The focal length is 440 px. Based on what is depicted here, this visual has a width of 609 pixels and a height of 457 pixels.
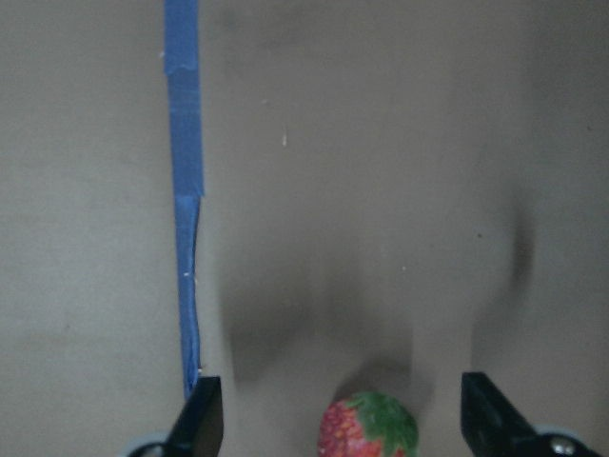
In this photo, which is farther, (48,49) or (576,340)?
(576,340)

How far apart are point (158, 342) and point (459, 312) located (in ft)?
0.35

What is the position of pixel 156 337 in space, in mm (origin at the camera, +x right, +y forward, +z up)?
(-52, 154, -38)

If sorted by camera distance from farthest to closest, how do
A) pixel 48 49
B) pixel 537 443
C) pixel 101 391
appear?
pixel 101 391
pixel 48 49
pixel 537 443

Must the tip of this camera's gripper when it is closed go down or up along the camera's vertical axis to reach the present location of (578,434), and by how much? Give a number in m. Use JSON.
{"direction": "down", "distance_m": 0.021}

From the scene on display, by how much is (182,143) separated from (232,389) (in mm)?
88

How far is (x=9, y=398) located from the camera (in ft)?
0.51

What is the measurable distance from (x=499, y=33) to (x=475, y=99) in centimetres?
2.1

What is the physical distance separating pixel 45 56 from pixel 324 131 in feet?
0.29

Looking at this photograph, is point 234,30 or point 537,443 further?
point 234,30

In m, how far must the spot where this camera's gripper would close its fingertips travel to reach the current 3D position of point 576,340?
0.09

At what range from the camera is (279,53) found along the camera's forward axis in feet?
0.45

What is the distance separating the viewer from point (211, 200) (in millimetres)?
146

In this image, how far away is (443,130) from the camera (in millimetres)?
145

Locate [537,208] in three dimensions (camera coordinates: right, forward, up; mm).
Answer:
(79, 151, 7)

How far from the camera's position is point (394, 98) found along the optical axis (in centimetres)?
14.2

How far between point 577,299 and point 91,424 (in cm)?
18.1

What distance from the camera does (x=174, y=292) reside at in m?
0.15

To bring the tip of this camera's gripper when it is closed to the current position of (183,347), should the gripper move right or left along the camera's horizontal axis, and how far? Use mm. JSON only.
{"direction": "left", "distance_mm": 55}

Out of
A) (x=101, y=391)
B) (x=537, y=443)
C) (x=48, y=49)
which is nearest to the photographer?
(x=537, y=443)

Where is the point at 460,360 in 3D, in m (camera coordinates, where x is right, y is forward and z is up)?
(0.056, 0.161, -0.047)

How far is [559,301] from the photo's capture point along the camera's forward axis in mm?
158

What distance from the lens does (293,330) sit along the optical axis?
0.512ft

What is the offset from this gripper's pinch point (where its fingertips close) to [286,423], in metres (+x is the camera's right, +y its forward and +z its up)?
(-0.019, 0.003, -0.014)

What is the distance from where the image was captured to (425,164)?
146 millimetres

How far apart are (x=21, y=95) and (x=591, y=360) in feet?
0.71

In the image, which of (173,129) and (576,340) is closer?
(173,129)
